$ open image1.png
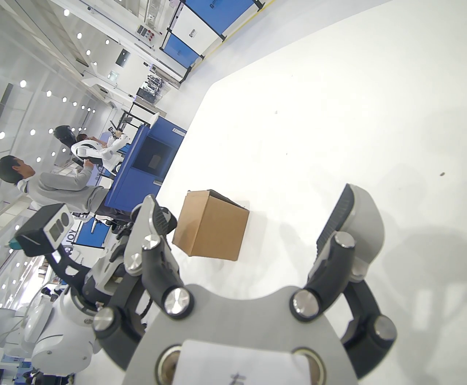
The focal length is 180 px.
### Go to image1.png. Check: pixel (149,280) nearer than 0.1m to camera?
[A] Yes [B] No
[A] Yes

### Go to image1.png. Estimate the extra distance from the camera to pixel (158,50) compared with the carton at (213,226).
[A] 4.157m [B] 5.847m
[A] 4.157m

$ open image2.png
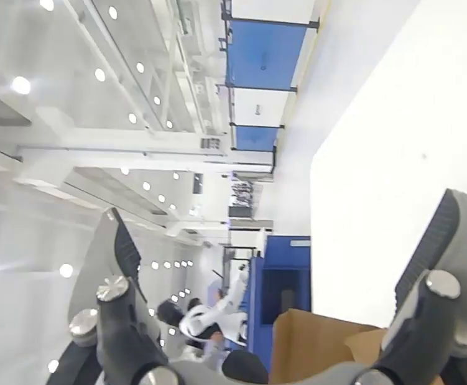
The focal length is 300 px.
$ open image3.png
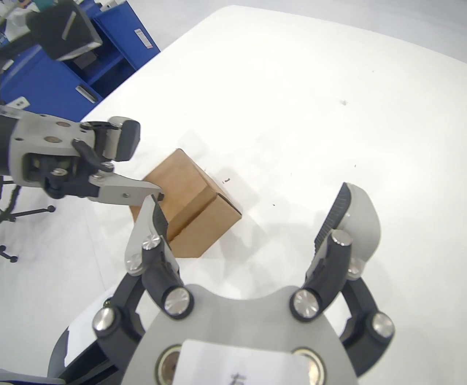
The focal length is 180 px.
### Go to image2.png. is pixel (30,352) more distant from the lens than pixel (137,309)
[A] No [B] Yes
[B] Yes

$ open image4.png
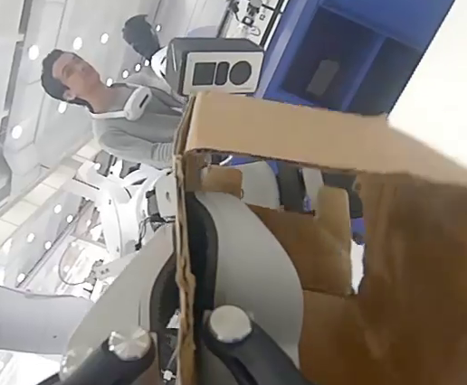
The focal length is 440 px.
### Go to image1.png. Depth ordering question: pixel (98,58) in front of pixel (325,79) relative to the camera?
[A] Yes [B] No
[B] No

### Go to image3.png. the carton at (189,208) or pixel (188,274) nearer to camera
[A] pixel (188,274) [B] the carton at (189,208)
[B] the carton at (189,208)

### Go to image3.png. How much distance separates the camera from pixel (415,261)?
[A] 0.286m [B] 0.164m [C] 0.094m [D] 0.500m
[B] 0.164m

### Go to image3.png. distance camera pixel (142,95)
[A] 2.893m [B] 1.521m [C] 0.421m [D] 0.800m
[C] 0.421m

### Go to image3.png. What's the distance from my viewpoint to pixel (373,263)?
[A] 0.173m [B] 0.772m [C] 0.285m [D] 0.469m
[A] 0.173m

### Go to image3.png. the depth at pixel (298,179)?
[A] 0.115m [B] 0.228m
[B] 0.228m

